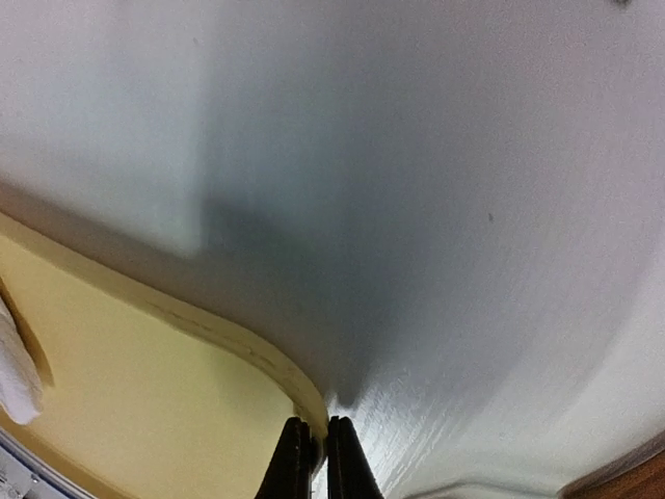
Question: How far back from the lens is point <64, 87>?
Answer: 6.8 cm

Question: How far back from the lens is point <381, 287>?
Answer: 7.5 cm

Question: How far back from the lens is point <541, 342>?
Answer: 7.4 cm

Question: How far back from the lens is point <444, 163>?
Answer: 6.2 cm

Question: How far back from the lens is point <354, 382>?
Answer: 8.9 cm

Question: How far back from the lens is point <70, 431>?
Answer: 15.1 cm

